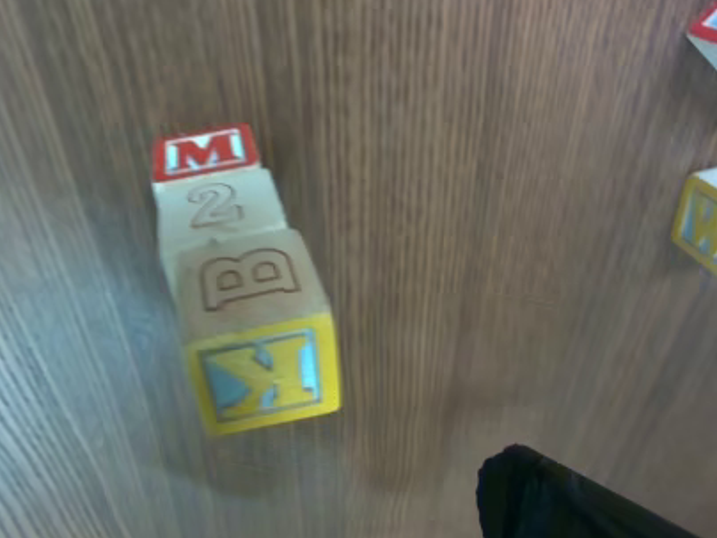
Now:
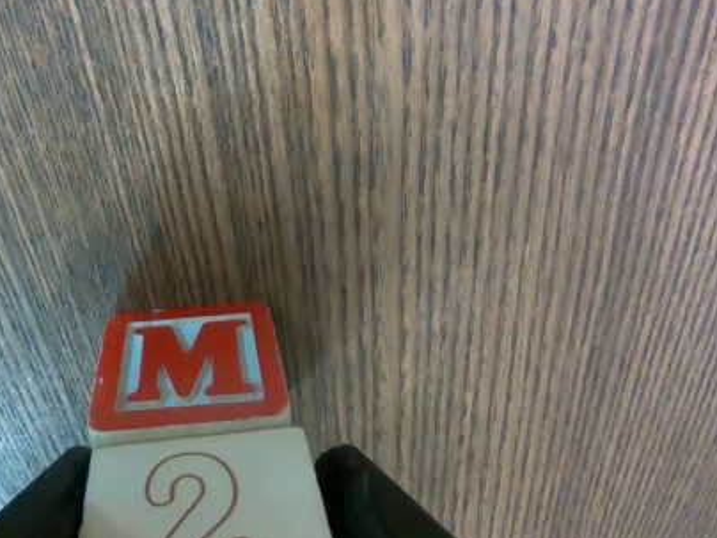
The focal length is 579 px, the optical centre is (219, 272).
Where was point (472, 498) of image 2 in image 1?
[410, 274]
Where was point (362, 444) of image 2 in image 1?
[339, 233]
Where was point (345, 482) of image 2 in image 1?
on the gripper
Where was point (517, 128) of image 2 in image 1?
[426, 17]
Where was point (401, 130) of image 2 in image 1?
[362, 17]
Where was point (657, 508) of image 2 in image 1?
[528, 285]
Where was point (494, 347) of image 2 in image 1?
[418, 160]
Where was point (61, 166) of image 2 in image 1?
[170, 37]
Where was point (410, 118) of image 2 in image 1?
[367, 10]
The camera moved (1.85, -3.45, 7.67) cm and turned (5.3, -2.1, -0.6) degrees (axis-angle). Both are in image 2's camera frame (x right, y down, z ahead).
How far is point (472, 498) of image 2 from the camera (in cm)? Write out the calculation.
Match in image 1: (410, 274)
Lens distortion: small
Without the rotation = (410, 274) rotated by (-5.3, 2.1, 0.6) degrees = (435, 330)
Shift in y = 330 − 498 = -168 px
Pixels from centre = 330 − 272 = 58 px
Depth = (focal length × move down − pixels from centre × move ahead) / shift = (579 × (-3.45) − 58 × 7.67) / (-168) = (-1997.55 − 444.86) / (-168) = -2442.41 / (-168) = 14.5 cm
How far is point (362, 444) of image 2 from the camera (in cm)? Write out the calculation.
Match in image 1: (339, 233)
Lens distortion: small
Without the rotation = (339, 233) rotated by (-5.3, 2.1, 0.6) degrees = (361, 288)
Shift in y = 288 − 444 = -156 px
Pixels from centre = 288 − 272 = 16 px
Depth = (focal length × move down − pixels from centre × move ahead) / shift = (579 × (-3.45) − 16 × 7.67) / (-156) = (-1997.55 − 122.72) / (-156) = -2120.27 / (-156) = 13.6 cm
